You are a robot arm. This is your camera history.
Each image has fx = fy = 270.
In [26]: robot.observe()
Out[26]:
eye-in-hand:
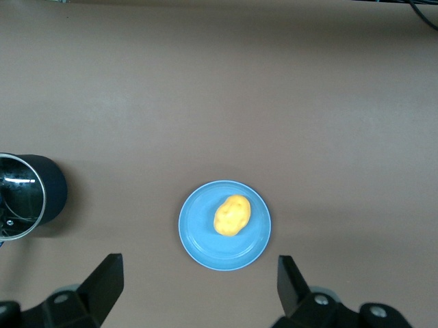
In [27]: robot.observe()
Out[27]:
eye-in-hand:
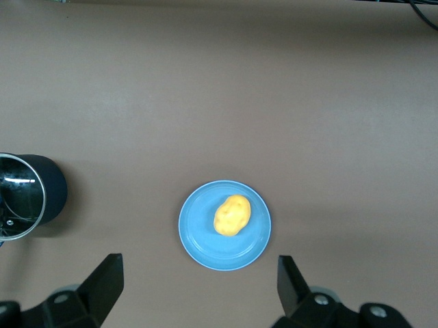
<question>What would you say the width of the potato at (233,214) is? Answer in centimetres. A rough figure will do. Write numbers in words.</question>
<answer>seven centimetres</answer>
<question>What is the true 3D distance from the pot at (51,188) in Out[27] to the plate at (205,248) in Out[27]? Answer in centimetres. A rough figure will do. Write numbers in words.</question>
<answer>thirty-four centimetres</answer>
